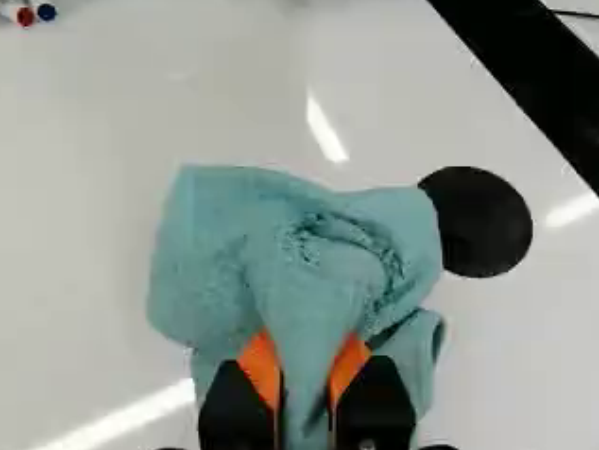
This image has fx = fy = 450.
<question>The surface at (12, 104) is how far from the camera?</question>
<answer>37.7 cm</answer>
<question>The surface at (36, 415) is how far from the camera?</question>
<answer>26.2 cm</answer>
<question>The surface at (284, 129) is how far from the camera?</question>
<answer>36.5 cm</answer>
